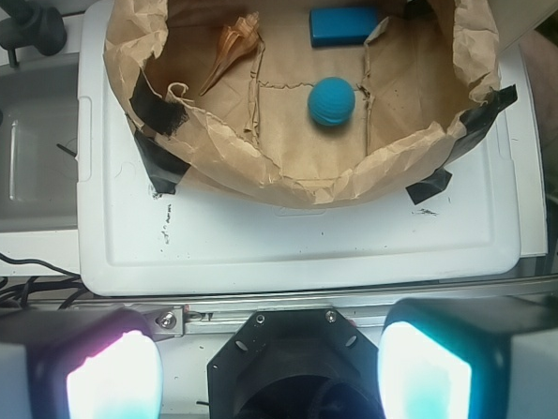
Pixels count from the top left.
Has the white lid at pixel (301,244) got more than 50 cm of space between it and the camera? no
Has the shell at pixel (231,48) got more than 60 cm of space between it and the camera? no
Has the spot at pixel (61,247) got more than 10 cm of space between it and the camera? yes
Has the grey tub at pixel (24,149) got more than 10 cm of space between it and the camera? yes
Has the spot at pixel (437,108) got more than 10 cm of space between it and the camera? yes
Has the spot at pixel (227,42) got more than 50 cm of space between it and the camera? no
